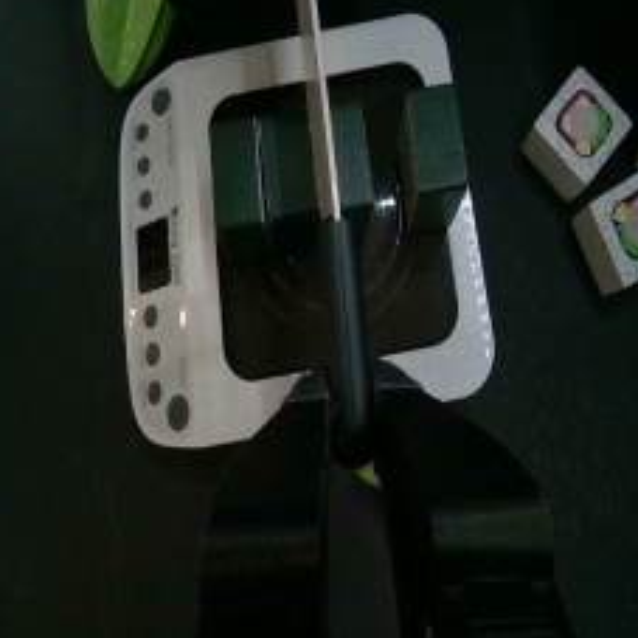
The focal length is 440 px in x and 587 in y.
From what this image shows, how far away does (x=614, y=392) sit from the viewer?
0.235m

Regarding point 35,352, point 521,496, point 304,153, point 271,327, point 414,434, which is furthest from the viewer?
point 35,352

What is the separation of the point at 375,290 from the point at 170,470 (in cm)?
13.8

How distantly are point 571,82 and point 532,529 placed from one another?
24.2 cm

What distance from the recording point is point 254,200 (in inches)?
7.72

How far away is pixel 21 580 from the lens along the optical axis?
0.244 m

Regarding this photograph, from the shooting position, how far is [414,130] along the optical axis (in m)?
0.200

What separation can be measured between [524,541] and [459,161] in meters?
0.151

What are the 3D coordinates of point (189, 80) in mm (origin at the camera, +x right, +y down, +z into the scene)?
(-73, -101, 252)

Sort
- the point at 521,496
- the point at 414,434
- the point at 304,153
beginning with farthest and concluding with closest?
the point at 304,153 > the point at 414,434 > the point at 521,496

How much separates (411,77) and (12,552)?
11.85 inches

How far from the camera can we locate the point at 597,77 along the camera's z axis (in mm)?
271

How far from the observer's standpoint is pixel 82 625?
237 millimetres

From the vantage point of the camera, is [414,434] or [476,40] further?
[476,40]

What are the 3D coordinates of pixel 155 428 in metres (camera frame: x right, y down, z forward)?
(-0.085, 0.043, 0.231)

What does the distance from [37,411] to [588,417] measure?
0.316m

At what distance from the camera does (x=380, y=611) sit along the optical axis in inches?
8.82

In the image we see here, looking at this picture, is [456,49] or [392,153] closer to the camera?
[392,153]

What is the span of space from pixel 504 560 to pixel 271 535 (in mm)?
39

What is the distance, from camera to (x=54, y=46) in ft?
1.030

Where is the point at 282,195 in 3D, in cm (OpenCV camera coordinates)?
(-1.6, -4.1, 19.6)

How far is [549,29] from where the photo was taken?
28.1cm
